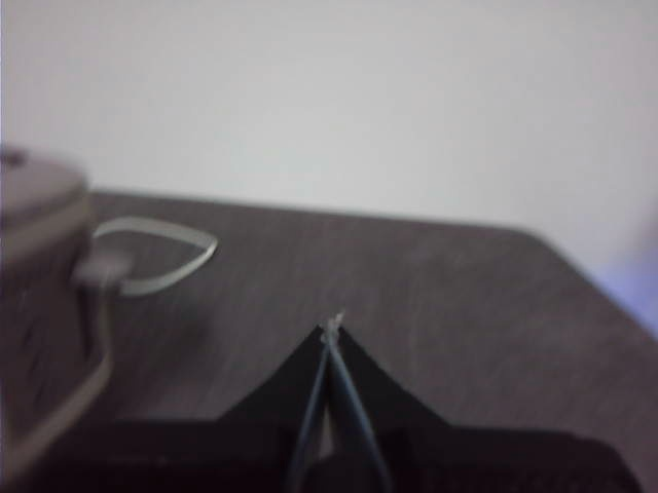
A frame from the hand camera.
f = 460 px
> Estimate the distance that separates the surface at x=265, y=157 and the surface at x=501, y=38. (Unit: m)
Approximately 0.387 meters.
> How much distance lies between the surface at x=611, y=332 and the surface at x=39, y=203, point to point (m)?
Approximately 0.571 meters.
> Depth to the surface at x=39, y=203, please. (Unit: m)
Approximately 0.246 meters.
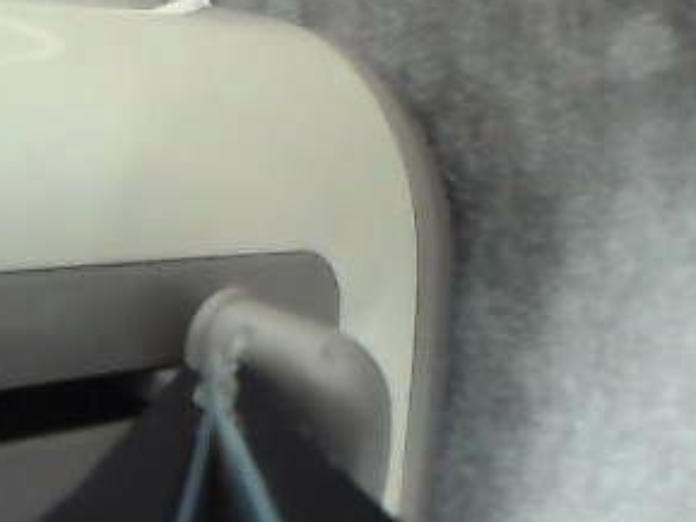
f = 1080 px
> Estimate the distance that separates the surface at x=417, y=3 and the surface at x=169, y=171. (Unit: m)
Approximately 0.082 meters.
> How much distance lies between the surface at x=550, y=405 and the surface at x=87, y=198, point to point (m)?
Approximately 0.096 meters.
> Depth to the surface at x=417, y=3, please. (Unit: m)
Approximately 0.209 meters.
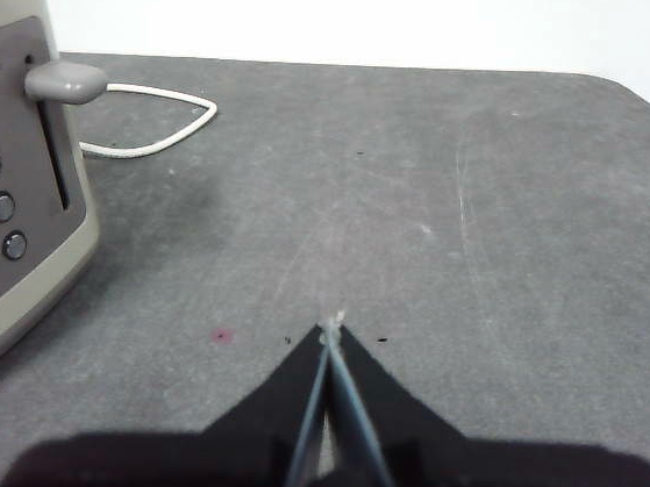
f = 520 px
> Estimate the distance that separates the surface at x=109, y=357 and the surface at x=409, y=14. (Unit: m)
Approximately 0.577 meters.
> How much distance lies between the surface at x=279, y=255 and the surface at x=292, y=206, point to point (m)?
Approximately 0.064 meters.
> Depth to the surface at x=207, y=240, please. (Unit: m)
Approximately 0.363 meters.
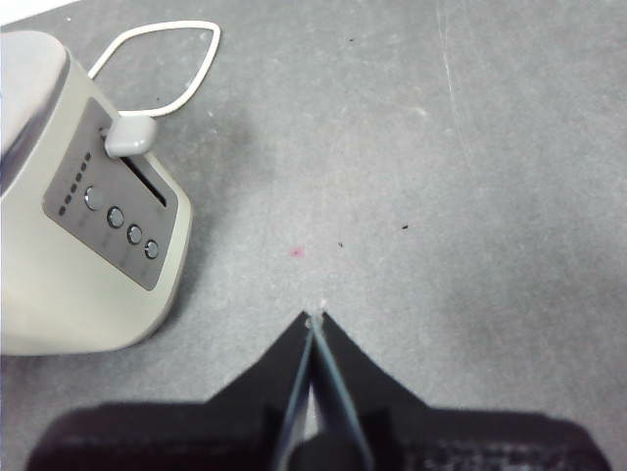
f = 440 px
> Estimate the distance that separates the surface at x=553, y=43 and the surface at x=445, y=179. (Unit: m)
Approximately 0.177 meters.
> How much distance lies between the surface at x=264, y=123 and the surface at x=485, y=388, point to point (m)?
Approximately 0.308 meters.
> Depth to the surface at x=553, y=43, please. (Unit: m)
Approximately 0.405 meters.
